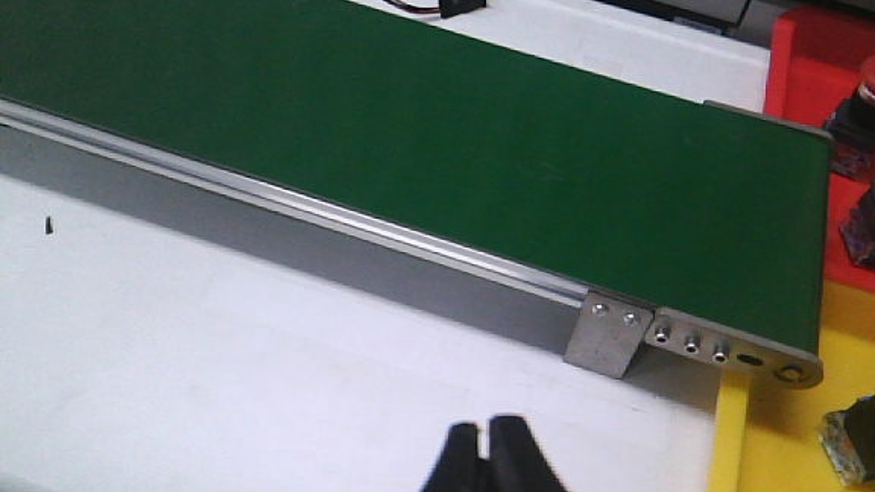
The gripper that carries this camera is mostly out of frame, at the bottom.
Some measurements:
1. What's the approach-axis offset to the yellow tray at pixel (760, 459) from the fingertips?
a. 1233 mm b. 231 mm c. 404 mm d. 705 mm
b
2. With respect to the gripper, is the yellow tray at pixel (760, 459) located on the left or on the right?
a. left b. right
b
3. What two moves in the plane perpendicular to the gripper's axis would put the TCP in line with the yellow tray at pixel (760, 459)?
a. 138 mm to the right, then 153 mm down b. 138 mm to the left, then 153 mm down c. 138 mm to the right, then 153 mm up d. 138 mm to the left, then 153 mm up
a
